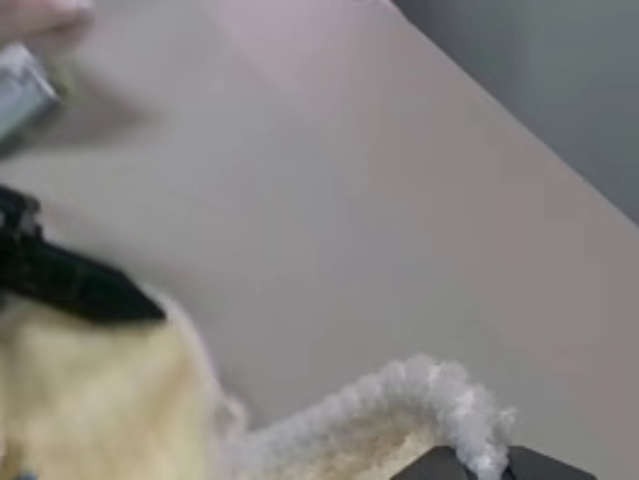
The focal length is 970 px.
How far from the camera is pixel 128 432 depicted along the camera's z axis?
16.24 inches

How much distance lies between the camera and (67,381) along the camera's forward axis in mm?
430

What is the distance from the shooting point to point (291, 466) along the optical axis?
0.129 m

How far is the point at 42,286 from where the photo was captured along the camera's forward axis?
0.438m
